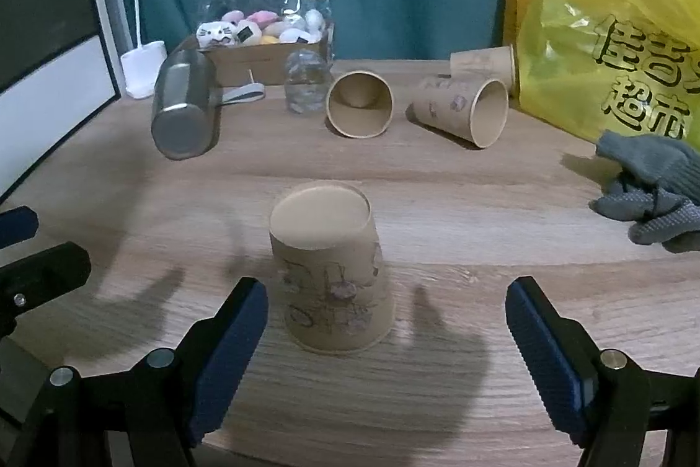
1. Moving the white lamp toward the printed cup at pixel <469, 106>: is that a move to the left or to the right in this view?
Right
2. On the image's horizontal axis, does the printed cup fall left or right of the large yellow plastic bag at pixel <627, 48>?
Left
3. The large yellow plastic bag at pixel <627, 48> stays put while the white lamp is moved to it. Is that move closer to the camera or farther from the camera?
Closer
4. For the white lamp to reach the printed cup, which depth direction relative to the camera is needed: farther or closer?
Closer
